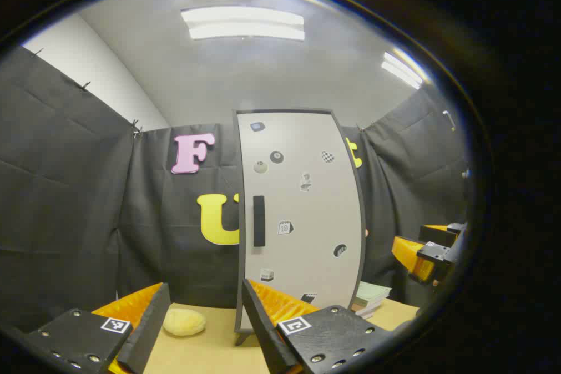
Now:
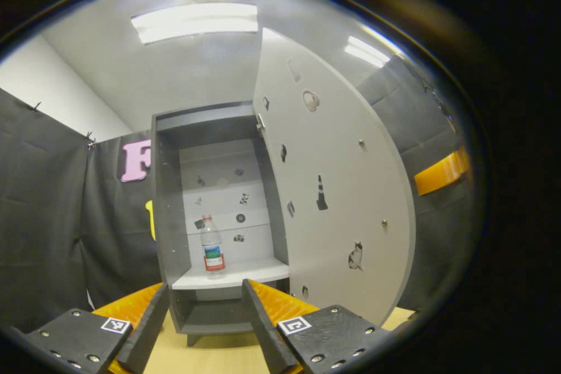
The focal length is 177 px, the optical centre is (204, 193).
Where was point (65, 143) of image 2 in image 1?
[112, 127]
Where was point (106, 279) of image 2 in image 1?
[141, 274]
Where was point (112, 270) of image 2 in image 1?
[149, 264]
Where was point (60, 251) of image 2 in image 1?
[94, 239]
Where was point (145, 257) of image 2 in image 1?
[193, 253]
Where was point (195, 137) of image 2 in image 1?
hidden
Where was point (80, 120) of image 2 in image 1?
[124, 107]
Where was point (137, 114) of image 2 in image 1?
[181, 106]
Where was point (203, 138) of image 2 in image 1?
hidden
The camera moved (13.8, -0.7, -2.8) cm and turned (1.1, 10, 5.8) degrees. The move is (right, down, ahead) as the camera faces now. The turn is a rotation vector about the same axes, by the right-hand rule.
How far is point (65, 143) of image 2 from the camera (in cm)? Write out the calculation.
Match in image 1: (112, 127)
Lens distortion: too large to triangulate
Depth by eye: about 100.1 cm
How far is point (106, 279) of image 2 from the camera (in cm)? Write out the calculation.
Match in image 1: (141, 274)
Lens distortion: too large to triangulate
Depth by eye: about 89.3 cm
